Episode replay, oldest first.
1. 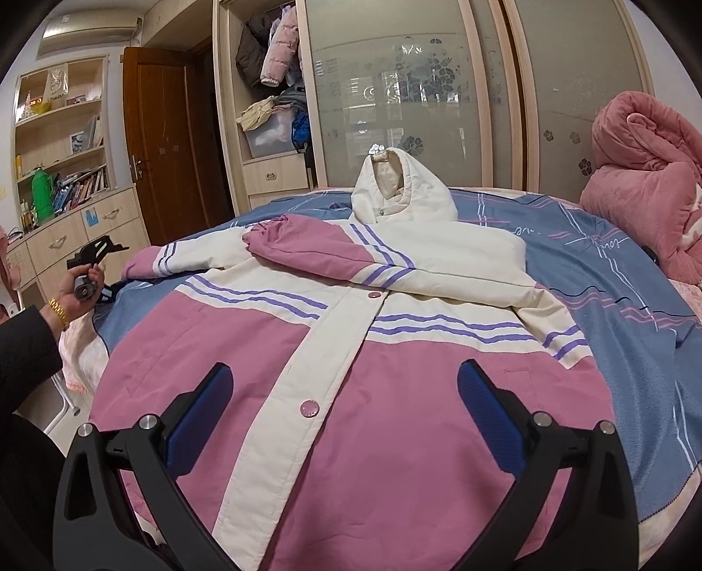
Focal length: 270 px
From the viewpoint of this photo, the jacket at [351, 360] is 0.226 metres away.
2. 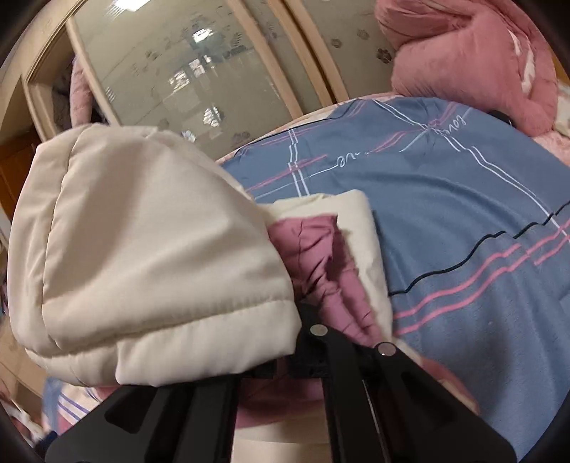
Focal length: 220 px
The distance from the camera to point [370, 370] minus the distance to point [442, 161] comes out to -0.177 metres.
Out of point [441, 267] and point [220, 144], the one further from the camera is point [220, 144].
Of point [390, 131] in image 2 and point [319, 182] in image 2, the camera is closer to point [319, 182] in image 2.
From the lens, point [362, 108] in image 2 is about 0.580 metres away.
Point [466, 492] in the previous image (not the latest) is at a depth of 0.119 metres.
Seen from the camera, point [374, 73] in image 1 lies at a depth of 0.915 metres.
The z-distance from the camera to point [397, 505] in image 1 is 0.124 metres.
